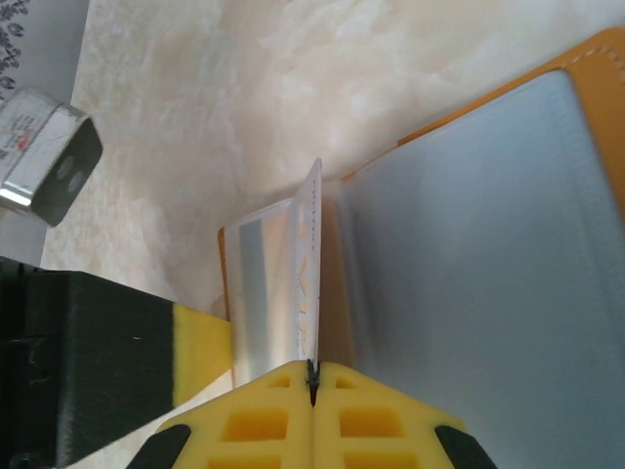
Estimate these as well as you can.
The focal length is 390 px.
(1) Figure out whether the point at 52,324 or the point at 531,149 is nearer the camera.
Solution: the point at 531,149
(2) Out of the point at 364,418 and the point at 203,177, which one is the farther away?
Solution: the point at 203,177
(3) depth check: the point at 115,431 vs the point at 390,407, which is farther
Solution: the point at 115,431
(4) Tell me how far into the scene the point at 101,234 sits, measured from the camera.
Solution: 30.8 centimetres
